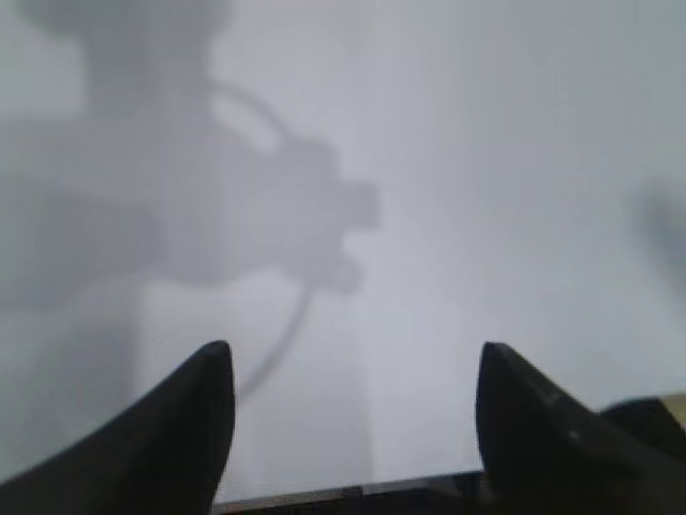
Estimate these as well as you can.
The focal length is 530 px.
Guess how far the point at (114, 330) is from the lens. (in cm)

The depth is 22.5 centimeters.

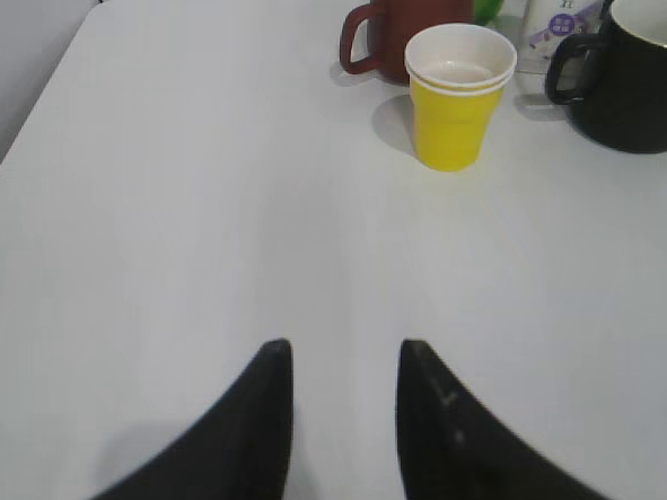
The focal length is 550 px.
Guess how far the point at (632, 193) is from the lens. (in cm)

The depth is 38.6 centimeters.

